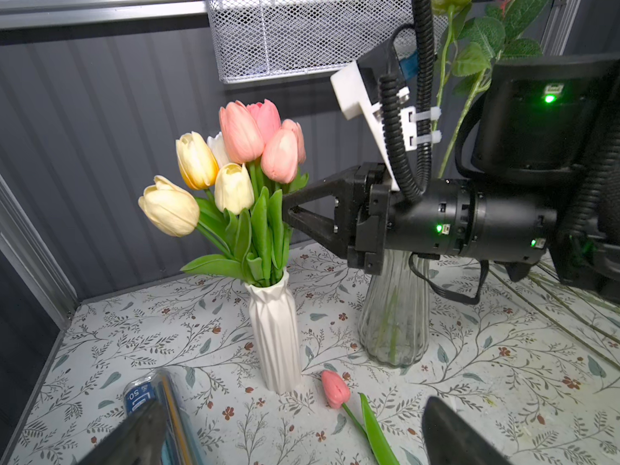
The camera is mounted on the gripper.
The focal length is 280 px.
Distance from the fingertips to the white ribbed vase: 24.0 cm.
